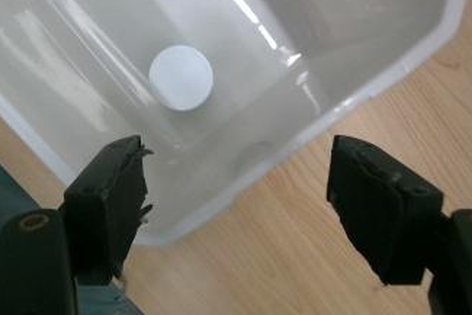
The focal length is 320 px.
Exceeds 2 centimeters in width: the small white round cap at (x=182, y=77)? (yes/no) yes
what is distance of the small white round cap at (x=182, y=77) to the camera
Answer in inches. 7.8 inches
